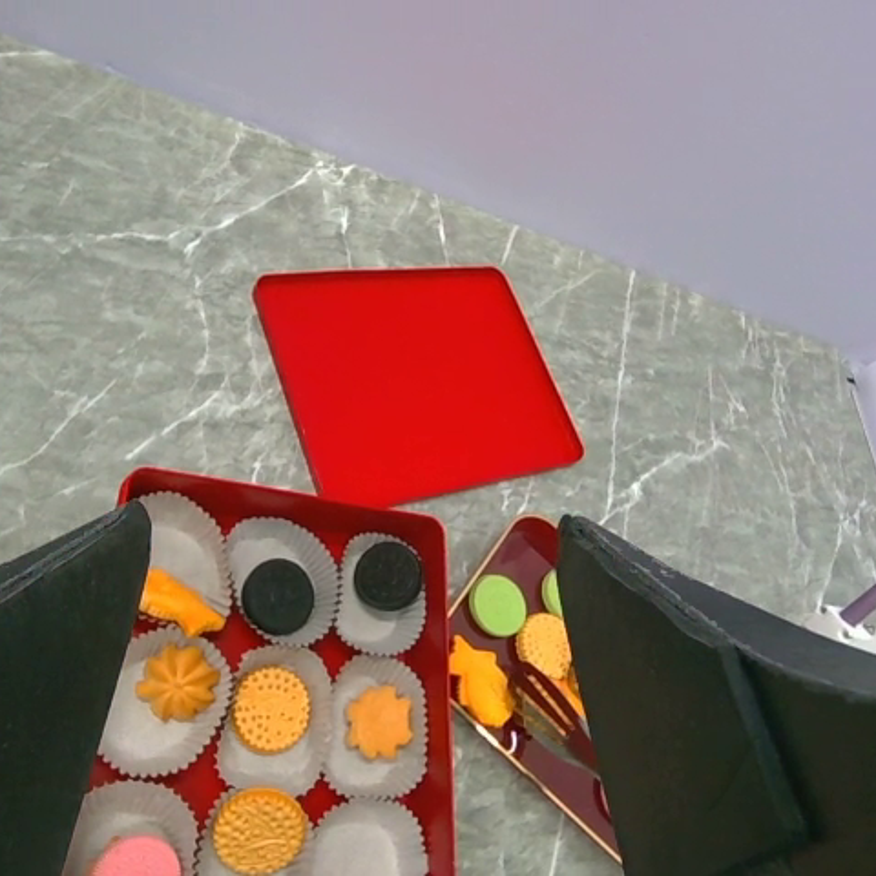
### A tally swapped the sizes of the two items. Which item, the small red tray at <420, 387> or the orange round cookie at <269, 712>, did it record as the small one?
the small red tray

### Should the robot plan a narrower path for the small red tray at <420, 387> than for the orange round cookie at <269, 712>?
no

